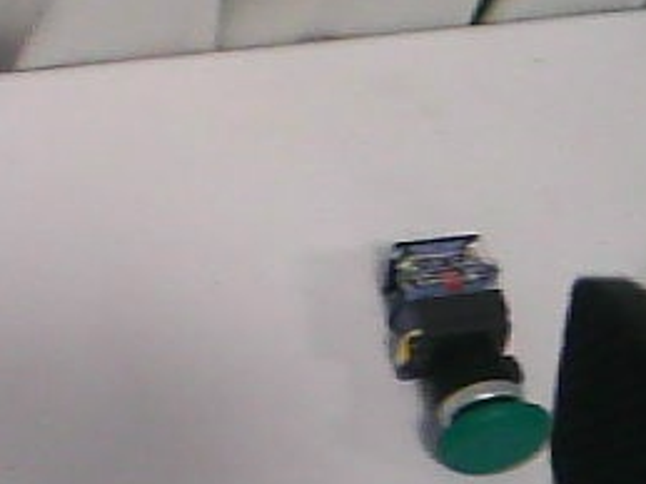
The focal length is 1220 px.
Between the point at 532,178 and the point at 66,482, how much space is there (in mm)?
227

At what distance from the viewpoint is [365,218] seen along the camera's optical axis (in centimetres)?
48.2

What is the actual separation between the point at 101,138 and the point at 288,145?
0.076 m

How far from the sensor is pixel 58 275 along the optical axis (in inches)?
17.65

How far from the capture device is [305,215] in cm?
47.8

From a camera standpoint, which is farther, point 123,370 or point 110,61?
point 110,61

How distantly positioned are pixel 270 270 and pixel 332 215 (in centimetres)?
3.7

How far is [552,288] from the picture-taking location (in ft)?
1.584

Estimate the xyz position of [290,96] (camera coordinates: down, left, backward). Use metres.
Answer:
(-0.061, 0.013, -0.513)

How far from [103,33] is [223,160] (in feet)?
0.229

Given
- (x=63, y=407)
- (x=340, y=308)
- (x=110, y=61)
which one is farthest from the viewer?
(x=110, y=61)

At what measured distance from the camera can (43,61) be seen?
478 millimetres

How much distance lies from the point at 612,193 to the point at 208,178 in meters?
0.166

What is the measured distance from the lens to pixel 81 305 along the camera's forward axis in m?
0.442

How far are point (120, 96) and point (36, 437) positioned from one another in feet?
0.508

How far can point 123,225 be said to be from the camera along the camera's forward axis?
46.4cm

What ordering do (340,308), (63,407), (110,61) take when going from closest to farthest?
(63,407) → (340,308) → (110,61)

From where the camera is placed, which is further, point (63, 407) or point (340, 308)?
point (340, 308)

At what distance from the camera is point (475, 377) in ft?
1.335

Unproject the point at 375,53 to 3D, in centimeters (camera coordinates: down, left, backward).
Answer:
(-8.1, -2.3, -52.9)

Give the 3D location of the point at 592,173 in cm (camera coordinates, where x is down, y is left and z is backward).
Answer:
(-2.9, -11.1, -52.2)

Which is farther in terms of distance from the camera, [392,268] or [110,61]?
[110,61]

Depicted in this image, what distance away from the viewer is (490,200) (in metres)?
0.503
